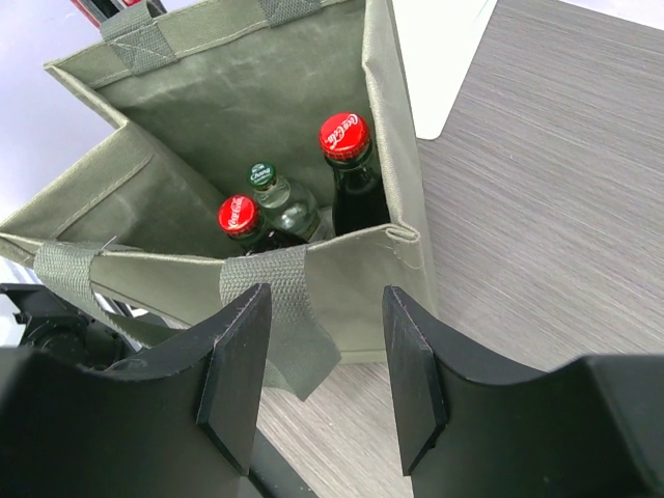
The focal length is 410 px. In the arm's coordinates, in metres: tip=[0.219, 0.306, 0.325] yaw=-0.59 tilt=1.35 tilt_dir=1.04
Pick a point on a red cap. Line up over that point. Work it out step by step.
Red cap: at (344, 135)
Spot straight below the gripper: (404, 398)
Offset right in the image ≈ 0.003 m
Offset up in the image ≈ 0.096 m
Image right, in the arm's axes = (cos(yaw), sin(yaw)) = (cos(-0.59), sin(-0.59)) = (0.831, -0.556)
Image up, in the arm's axes = (-sin(yaw), cos(yaw)) = (0.556, 0.831)
Move = offset right × image right + offset up × image up = 0.003 × (0.831, -0.556) + 0.096 × (0.556, 0.831) = (0.056, 0.078) m
Target = tip + move = (0.219, 0.306) + (0.056, 0.078) = (0.275, 0.384) m
Length of the move = √(0.056² + 0.078²) = 0.096 m
Lined up before the move (within 0.02 m)? 0.096 ≥ 0.02, so no
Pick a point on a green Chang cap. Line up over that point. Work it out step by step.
Green Chang cap: at (261, 173)
Spot straight below the gripper: (404, 398)
Offset right in the image ≈ -0.097 m
Offset up in the image ≈ 0.171 m
Image right, in the arm's axes = (cos(yaw), sin(yaw)) = (cos(-0.59), sin(-0.59)) = (0.831, -0.556)
Image up, in the arm's axes = (-sin(yaw), cos(yaw)) = (0.556, 0.831)
Move = offset right × image right + offset up × image up = -0.097 × (0.831, -0.556) + 0.171 × (0.556, 0.831) = (0.014, 0.196) m
Target = tip + move = (0.219, 0.306) + (0.014, 0.196) = (0.233, 0.502) m
Length of the move = √(0.014² + 0.196²) = 0.196 m
Lined up before the move (within 0.02 m)? 0.196 ≥ 0.02, so no
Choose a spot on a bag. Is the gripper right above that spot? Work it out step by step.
Bag: at (211, 88)
Spot straight below the gripper: (404, 398)
Offset right in the image ≈ -0.114 m
Offset up in the image ≈ 0.206 m
Image right, in the arm's axes = (cos(yaw), sin(yaw)) = (cos(-0.59), sin(-0.59)) = (0.831, -0.556)
Image up, in the arm's axes = (-sin(yaw), cos(yaw)) = (0.556, 0.831)
Move = offset right × image right + offset up × image up = -0.114 × (0.831, -0.556) + 0.206 × (0.556, 0.831) = (0.020, 0.235) m
Target = tip + move = (0.219, 0.306) + (0.020, 0.235) = (0.239, 0.541) m
Length of the move = √(0.020² + 0.235²) = 0.236 m
Lined up (within 0.02 m)? 0.236 ≥ 0.02, so no
